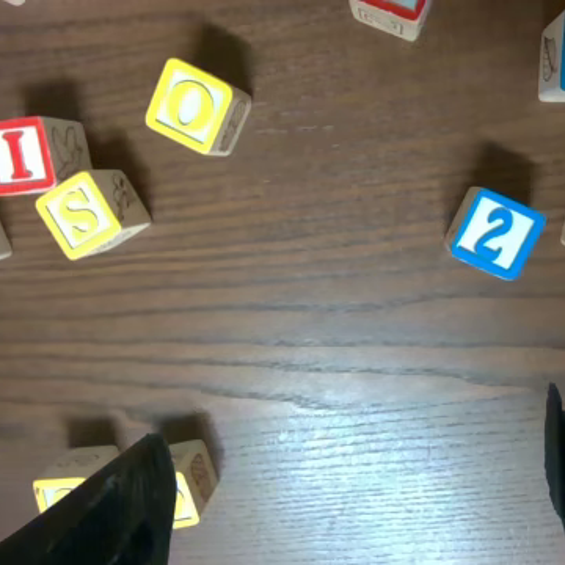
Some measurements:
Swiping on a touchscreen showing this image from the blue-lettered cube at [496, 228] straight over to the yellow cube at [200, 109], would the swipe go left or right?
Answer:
left
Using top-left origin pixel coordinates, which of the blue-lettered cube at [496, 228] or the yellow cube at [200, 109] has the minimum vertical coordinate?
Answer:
the yellow cube
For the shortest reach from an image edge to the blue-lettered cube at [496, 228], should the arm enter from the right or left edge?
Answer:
right
